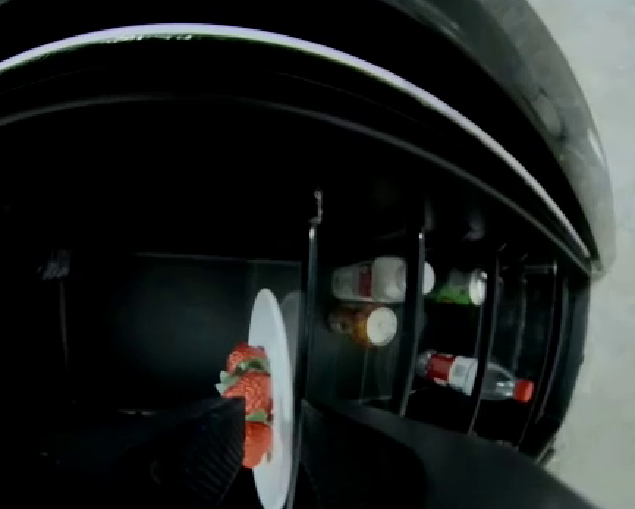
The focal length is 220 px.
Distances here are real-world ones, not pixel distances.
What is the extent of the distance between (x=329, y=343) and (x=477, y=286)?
274 mm

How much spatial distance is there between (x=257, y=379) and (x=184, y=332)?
23.2 cm

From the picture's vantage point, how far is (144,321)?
0.26m

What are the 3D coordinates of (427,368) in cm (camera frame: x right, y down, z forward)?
(22.5, 21.6, 39.3)

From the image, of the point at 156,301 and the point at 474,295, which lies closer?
the point at 156,301

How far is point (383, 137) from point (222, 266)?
29.5 centimetres

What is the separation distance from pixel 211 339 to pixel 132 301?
140 mm

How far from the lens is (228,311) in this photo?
310 millimetres

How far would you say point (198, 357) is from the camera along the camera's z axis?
0.936 ft

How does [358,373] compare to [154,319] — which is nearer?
[154,319]

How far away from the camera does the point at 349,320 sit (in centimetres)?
32.2

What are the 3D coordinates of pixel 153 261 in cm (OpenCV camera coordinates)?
(-24.6, 0.5, 27.7)

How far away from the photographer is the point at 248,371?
0.13 m

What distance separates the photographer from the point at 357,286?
316 mm

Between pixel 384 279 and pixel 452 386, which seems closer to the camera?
pixel 384 279

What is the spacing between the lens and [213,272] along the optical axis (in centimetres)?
30.8

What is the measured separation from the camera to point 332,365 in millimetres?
357

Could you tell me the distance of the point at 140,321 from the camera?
0.26 meters

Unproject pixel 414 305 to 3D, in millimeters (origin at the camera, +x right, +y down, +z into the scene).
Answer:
(61, 30, 134)

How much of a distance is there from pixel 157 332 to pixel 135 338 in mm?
39

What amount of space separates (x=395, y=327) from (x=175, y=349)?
0.33m
